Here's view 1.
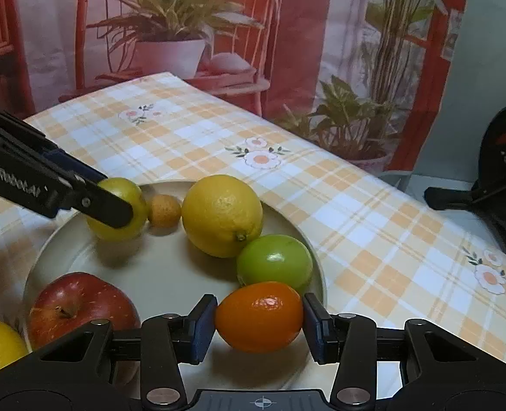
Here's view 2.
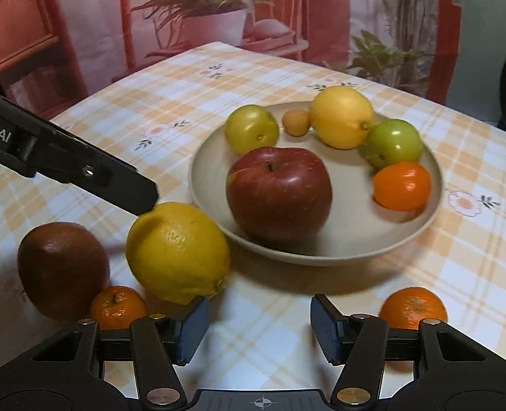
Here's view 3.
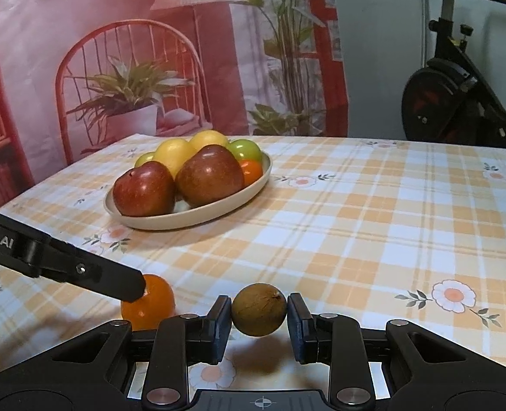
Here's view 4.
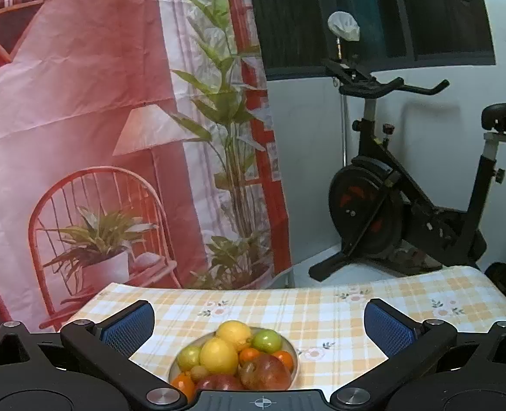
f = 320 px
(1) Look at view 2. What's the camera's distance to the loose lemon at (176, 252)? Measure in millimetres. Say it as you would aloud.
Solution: One hundred fifty-nine millimetres.
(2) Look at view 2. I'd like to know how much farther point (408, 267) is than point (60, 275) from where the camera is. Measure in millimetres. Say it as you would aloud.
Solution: Thirty-six millimetres.
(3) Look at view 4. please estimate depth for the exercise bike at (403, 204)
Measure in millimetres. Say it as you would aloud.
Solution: One thousand three hundred fifteen millimetres.
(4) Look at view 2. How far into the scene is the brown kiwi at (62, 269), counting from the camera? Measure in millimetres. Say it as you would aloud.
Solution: One hundred fifty-five millimetres.
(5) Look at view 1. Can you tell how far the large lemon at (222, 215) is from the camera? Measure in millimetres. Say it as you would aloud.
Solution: Two hundred one millimetres.
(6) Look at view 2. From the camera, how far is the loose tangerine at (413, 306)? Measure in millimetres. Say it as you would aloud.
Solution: One hundred thirty-nine millimetres.
